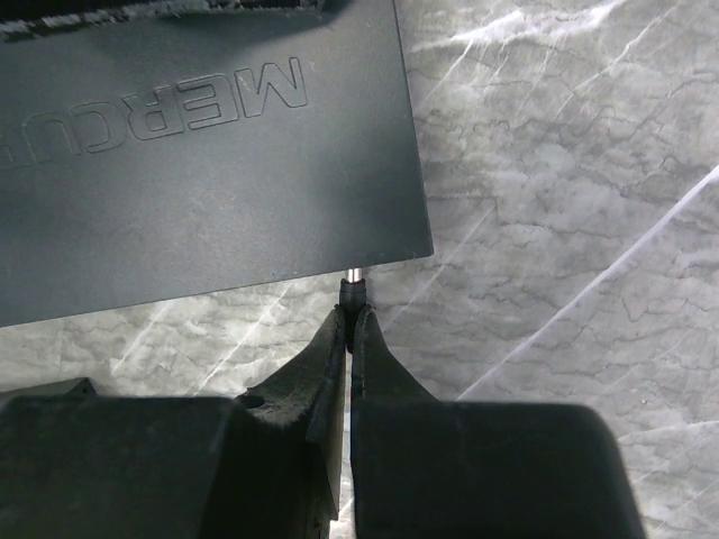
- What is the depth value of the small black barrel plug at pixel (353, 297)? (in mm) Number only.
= 142
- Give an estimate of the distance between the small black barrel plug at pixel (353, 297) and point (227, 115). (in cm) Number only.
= 6.4
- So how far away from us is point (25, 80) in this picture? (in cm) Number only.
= 11.4
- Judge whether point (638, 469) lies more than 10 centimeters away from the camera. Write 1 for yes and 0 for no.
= 1
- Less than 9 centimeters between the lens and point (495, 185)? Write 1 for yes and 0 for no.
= 0
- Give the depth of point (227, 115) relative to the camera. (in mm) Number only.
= 114
